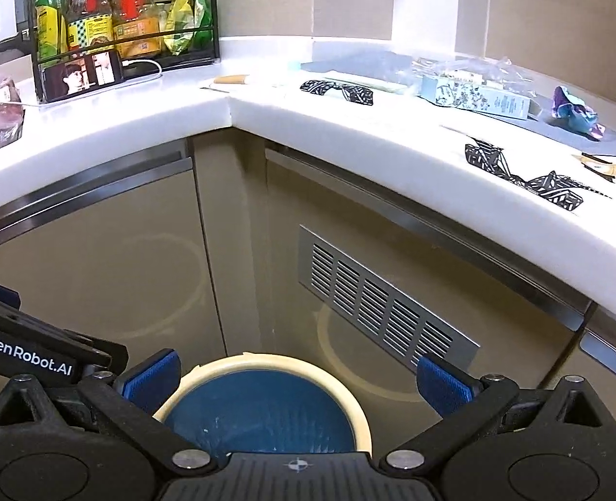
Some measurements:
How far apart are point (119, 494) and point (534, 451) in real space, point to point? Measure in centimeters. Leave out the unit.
7.2
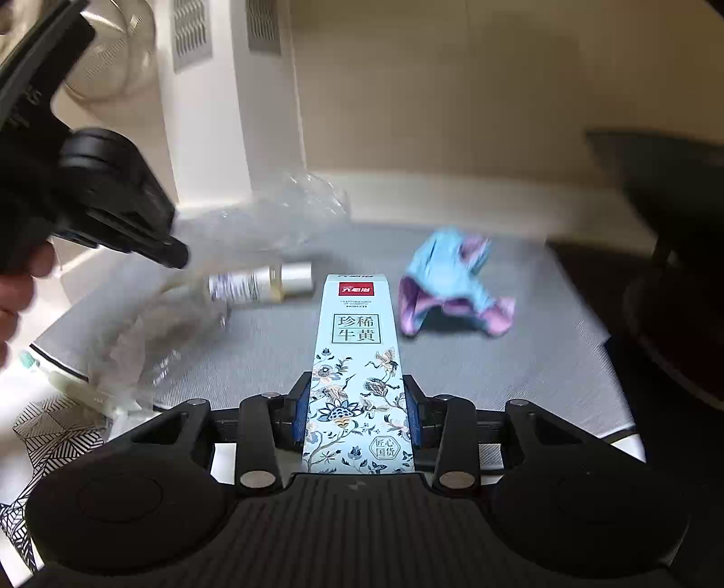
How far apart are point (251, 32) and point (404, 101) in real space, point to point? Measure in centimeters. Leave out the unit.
24.2
